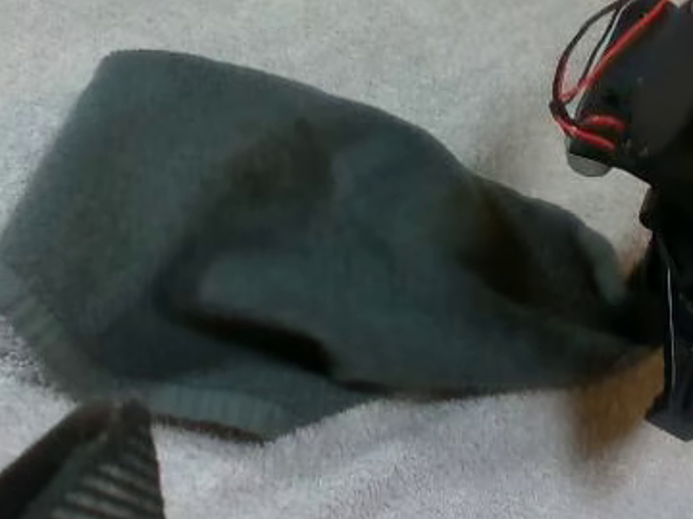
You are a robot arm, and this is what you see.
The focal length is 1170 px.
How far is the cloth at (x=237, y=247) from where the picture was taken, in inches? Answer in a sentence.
The cloth at (x=237, y=247) lies at roughly 19.2 inches from the camera.

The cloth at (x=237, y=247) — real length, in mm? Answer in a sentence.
The longest visible dimension of the cloth at (x=237, y=247) is 269 millimeters.

